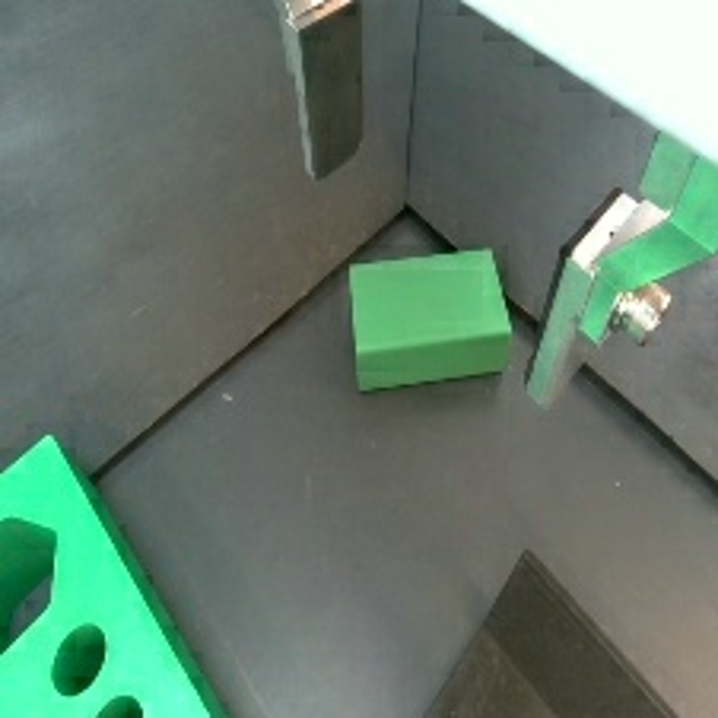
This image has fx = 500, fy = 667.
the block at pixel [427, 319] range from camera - 32.2 cm
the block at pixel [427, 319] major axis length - 9.9 cm
